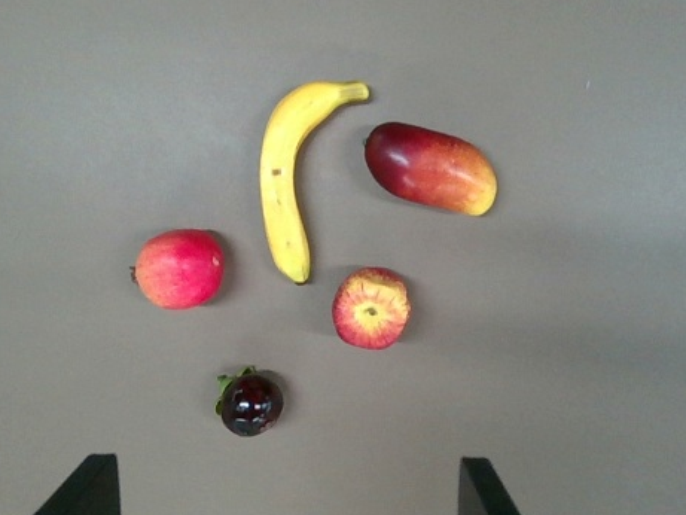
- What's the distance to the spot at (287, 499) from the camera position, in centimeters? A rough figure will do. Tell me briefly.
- In camera coordinates, the spot at (287, 499) has a depth of 60cm.
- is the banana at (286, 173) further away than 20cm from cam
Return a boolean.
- true
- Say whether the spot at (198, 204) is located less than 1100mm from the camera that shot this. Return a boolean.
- true
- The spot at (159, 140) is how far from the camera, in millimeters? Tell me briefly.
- In this image, the depth of the spot at (159, 140) is roughly 557mm.
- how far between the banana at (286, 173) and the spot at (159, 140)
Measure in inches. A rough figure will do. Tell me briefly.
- A string stretched from the banana at (286, 173) to the spot at (159, 140) would measure 5in.
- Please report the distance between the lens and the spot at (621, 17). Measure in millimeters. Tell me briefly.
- The spot at (621, 17) has a depth from the camera of 514mm.
